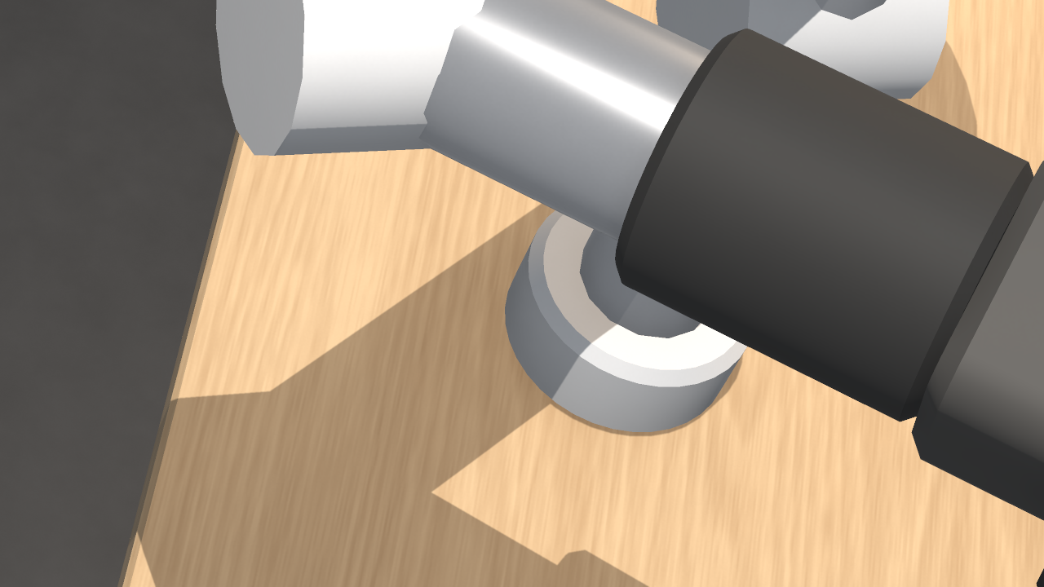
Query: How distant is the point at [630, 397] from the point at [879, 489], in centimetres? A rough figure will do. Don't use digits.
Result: Ten centimetres.
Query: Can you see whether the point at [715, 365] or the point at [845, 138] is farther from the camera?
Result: The point at [715, 365].
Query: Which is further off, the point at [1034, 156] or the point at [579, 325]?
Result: The point at [1034, 156].
